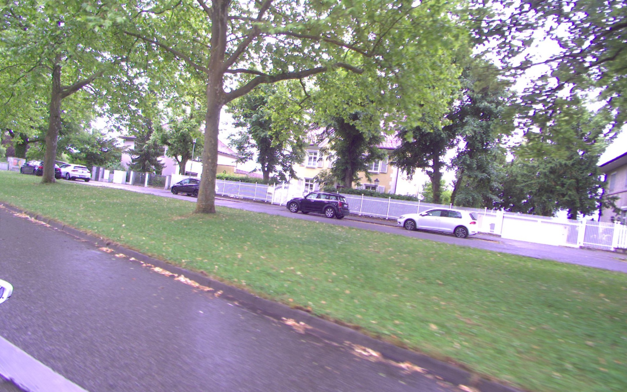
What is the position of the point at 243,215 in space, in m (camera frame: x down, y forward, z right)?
(0.42, 13.13, -2.92)

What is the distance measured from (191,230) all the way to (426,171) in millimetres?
19811

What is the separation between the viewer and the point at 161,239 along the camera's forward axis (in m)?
7.75

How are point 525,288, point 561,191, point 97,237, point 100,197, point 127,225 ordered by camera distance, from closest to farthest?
point 525,288
point 97,237
point 127,225
point 100,197
point 561,191

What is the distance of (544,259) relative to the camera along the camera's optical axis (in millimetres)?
10097

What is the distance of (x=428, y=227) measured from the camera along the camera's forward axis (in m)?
17.6

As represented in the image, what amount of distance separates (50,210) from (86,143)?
39162 mm

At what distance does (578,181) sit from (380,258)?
24091 mm

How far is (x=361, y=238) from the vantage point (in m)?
10.4

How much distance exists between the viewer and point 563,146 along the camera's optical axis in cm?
843

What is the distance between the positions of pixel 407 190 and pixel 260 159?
1757 centimetres

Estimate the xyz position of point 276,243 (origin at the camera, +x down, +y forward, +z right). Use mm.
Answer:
(967, 8282, -992)

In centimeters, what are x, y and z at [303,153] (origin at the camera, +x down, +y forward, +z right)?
(-495, 3251, -116)

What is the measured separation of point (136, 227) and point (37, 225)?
9.53 feet

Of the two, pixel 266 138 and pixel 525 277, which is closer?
pixel 525 277

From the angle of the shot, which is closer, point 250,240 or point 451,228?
point 250,240

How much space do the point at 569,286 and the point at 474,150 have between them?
17.1 metres

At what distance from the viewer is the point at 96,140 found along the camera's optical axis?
4370 cm

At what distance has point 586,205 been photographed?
74.1ft

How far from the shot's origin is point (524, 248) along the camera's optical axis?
1446 centimetres

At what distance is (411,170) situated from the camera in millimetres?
26950

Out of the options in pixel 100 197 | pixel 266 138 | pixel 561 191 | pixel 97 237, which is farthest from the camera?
pixel 266 138
